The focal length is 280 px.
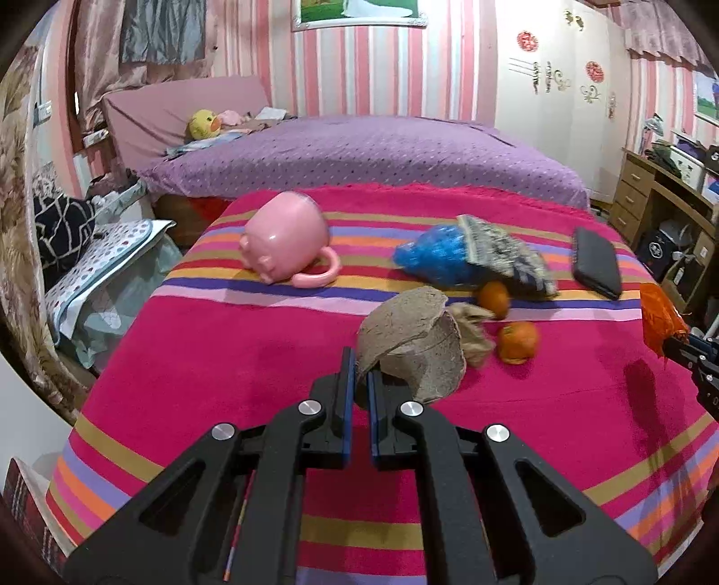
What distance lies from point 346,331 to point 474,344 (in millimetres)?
99

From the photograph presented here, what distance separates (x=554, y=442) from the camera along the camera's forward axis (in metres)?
0.133

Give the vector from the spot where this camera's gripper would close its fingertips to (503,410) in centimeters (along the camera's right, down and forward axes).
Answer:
(9.9, 5.1, 3.0)

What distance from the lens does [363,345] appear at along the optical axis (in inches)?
4.40

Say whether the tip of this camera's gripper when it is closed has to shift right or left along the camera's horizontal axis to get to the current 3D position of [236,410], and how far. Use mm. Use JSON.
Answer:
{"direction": "left", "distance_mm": 83}

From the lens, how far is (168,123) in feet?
3.884

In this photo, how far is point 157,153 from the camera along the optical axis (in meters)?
1.155

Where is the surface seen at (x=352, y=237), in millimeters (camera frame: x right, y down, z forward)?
(-9, -57, 326)

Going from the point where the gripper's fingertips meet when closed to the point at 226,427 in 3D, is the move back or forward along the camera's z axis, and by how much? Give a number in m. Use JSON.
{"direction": "back", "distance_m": 0.066}

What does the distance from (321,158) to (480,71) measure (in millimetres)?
2338

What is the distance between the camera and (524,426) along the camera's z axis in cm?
14.7

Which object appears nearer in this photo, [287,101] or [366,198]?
[366,198]

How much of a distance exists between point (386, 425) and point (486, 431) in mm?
29

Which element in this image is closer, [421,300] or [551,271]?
[421,300]

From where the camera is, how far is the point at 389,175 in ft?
3.008

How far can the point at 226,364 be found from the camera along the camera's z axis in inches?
7.48

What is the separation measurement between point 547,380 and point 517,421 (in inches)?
1.93

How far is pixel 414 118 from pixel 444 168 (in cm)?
147.6

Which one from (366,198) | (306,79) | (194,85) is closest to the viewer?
(366,198)

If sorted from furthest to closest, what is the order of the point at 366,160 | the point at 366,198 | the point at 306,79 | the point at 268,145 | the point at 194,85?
the point at 306,79
the point at 194,85
the point at 268,145
the point at 366,160
the point at 366,198

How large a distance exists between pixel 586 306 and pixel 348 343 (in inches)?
10.33

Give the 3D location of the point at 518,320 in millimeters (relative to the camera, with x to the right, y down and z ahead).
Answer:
(146, 31, 225)

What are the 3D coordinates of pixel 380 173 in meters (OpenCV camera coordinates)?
(0.074, -0.393, 0.918)

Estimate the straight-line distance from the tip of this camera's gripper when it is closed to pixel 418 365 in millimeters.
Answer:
28

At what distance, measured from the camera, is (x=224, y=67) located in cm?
167.8

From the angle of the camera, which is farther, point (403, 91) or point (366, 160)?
point (403, 91)

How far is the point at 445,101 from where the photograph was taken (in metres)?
2.224
